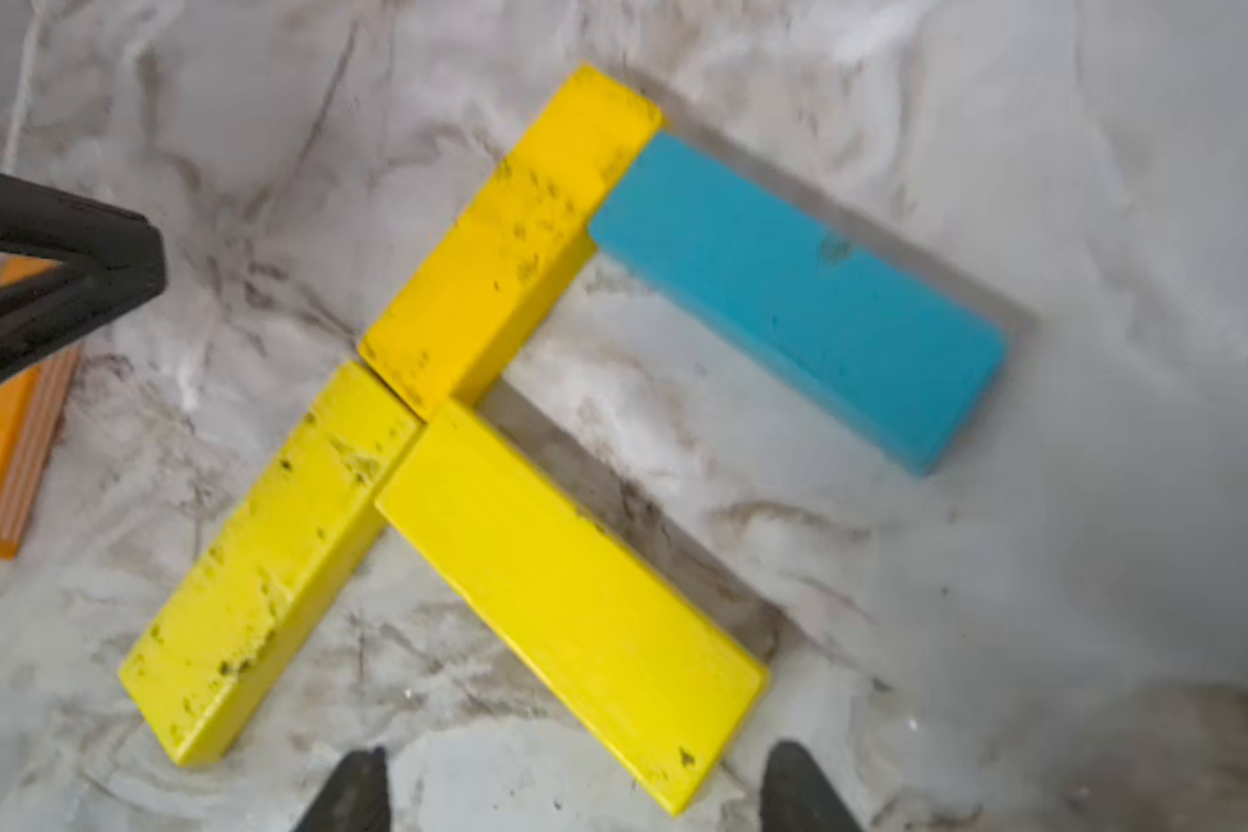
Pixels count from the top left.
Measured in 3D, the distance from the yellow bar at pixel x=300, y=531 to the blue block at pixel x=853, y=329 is 132 millimetres.
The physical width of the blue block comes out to 30 millimetres.
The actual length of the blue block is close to 88 millimetres.
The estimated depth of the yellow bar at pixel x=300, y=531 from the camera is 201 millimetres.
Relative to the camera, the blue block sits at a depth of 174 millimetres.
